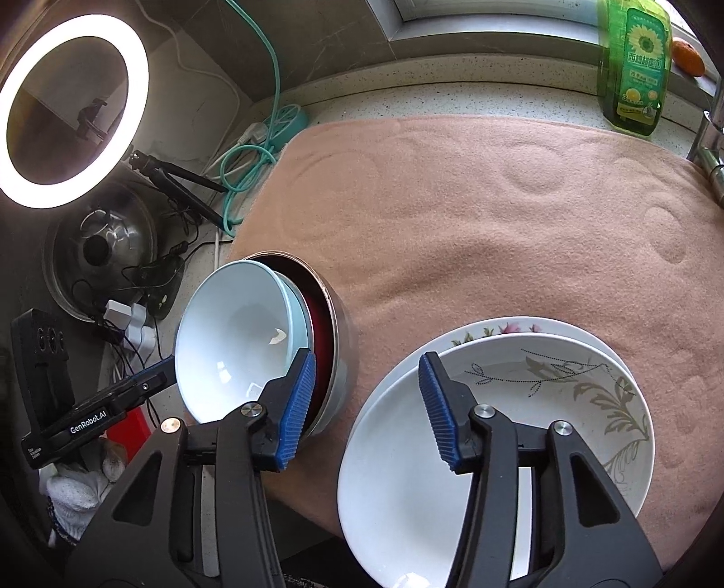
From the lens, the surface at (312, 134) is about 13.5 inches away.
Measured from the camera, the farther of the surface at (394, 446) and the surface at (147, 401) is the surface at (147, 401).
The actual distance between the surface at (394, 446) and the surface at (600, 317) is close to 6.4 inches.
